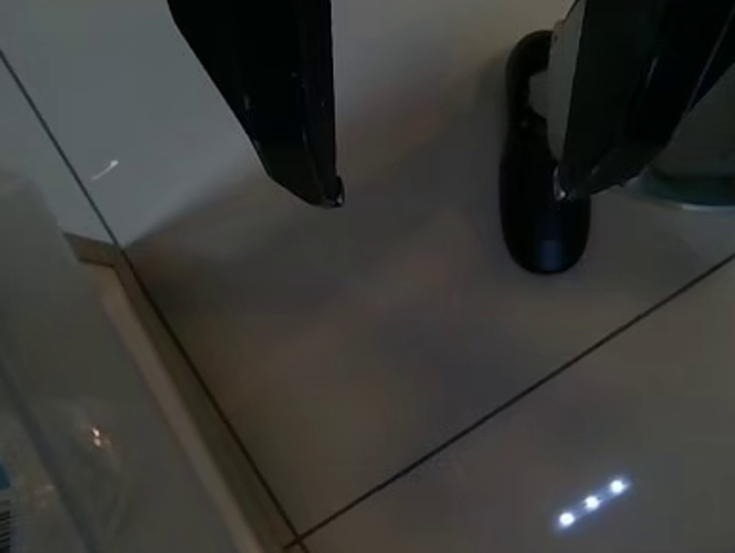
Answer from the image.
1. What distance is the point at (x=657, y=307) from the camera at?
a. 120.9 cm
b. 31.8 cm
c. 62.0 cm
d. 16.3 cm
c.
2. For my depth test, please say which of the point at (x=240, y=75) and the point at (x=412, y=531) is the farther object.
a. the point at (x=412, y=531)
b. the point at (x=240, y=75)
a.
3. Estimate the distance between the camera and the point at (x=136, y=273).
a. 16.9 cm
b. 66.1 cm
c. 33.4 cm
b.
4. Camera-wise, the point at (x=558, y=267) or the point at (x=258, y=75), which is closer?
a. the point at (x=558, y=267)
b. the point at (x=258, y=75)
b.
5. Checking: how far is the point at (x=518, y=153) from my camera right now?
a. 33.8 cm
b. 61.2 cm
b.
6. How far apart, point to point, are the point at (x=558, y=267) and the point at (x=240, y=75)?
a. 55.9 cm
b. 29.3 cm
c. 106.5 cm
a.
